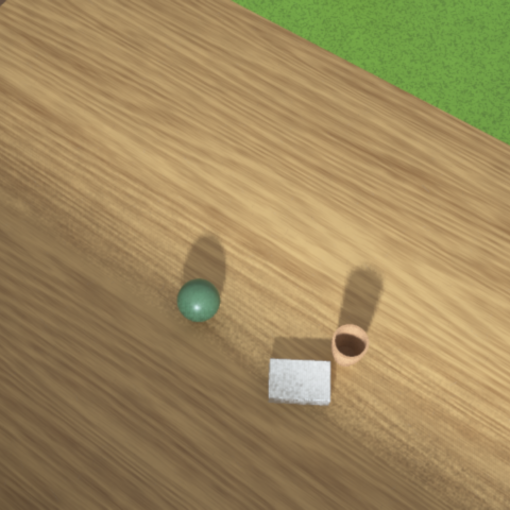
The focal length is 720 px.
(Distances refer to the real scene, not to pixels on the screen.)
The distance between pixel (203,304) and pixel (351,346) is 23.3 centimeters.
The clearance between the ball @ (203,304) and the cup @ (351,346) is 17.9 centimeters.
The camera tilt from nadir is 25 deg.
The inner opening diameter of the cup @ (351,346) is 4.5 centimeters.
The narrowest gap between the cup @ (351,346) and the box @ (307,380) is 0.8 centimeters.
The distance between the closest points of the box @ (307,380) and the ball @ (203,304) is 10.8 centimeters.
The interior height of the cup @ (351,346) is 6.4 centimeters.
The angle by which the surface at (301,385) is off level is 0 deg.
